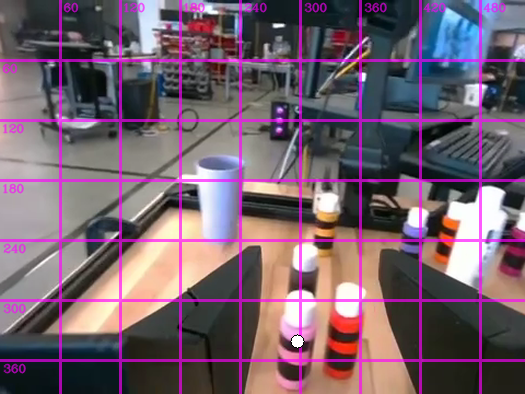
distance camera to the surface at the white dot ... 31.9 centimetres.
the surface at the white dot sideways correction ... 0.4 centimetres to the left.
